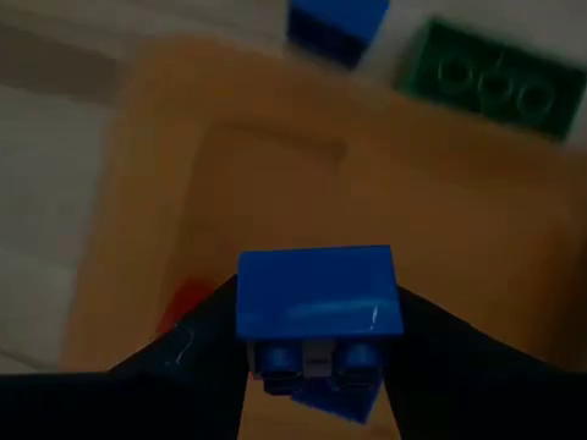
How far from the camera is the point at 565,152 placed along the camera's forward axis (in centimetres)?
17.5

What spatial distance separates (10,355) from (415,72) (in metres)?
0.213

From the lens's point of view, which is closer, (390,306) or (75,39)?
(390,306)

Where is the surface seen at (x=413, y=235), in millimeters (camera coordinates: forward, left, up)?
(178, -53, -7)

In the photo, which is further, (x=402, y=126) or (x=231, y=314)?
(x=402, y=126)

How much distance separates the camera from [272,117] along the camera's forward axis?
0.171 m

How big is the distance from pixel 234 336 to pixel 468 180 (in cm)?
13.8

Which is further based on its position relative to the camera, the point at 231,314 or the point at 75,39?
the point at 75,39

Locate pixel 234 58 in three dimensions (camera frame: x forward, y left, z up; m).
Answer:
(0.169, 0.025, 0.069)

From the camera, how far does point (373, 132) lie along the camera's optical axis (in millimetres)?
172

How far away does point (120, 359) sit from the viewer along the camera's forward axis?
17.9 cm

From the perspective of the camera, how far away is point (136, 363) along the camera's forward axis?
0.060m

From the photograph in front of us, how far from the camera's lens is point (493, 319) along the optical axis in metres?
0.182

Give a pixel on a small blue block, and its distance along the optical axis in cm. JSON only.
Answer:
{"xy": [318, 304], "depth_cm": 7.9}

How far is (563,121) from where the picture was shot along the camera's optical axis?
0.523 ft

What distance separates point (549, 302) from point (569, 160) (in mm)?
63

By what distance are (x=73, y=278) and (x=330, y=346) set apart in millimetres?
142

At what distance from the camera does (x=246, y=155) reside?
6.79 inches
